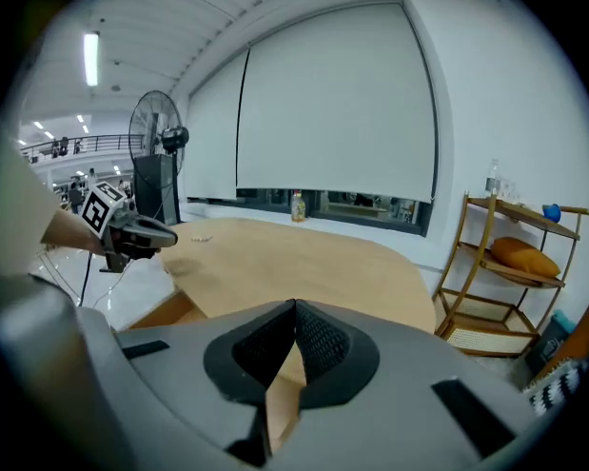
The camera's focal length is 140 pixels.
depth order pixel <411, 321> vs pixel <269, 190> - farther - Pixel <269, 190>
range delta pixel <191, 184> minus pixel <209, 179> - 0.35 m
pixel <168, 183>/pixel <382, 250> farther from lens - Pixel <168, 183>
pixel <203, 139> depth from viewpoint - 1.68 m
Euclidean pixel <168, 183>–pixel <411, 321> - 2.07 m
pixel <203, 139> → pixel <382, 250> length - 2.55 m
